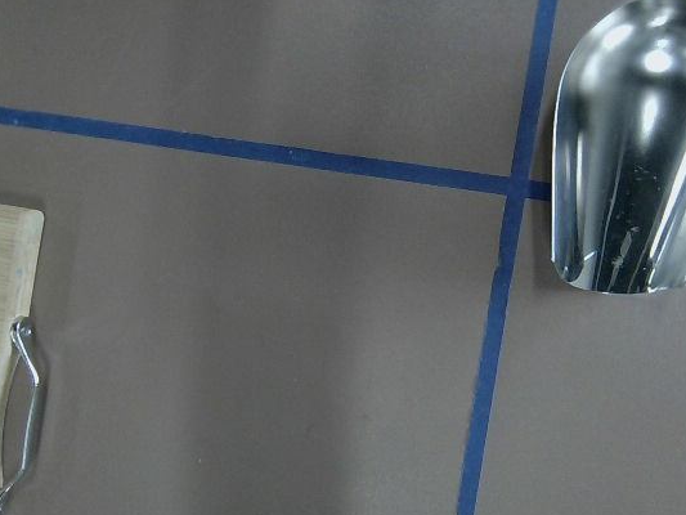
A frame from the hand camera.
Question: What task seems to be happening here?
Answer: No task is clearly under way, as the objects are just lying on the surface.

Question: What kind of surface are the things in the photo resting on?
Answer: A plain grey-brown surface with blue lines.

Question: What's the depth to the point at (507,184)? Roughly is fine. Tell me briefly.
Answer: The camera is 32 cm from the point at (507,184).

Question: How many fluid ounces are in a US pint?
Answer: There are 16 fluid ounces in a US pint.

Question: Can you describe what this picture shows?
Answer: A shiny metal scoop lies at the right on a grey-brown surface marked with crossing blue lines, and part of a pale object with a metal handle shows at the left edge.

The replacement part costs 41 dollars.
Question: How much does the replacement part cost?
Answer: The replacement part costs 41 dollars.

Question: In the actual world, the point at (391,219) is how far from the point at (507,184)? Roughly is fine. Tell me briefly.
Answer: Estimated: 7 cm.

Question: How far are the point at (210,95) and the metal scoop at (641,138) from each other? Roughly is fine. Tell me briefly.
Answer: The distance is about 23 cm.

